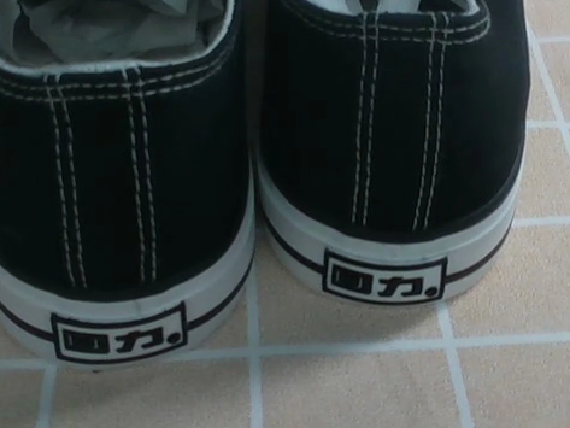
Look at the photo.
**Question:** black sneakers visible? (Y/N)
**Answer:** Y

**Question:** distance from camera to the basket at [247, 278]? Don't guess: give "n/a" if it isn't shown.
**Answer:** n/a

